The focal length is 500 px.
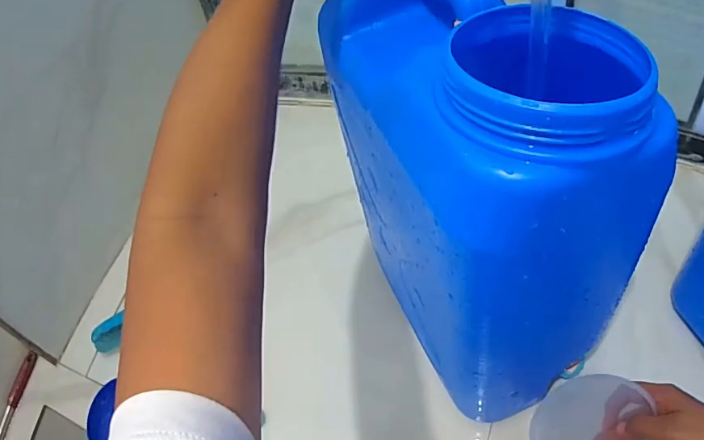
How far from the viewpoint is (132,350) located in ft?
0.640

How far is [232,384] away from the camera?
0.195m

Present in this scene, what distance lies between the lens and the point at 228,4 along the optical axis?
28.1cm

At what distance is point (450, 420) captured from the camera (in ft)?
1.726

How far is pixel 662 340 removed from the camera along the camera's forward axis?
0.519m

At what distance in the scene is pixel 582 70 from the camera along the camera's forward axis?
26.8 centimetres

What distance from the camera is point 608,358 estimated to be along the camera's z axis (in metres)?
0.526

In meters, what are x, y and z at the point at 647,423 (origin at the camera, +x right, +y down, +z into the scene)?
(0.222, 0.151, 0.307)

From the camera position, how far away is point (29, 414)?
0.647m

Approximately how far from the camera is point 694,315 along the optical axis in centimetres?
49.4
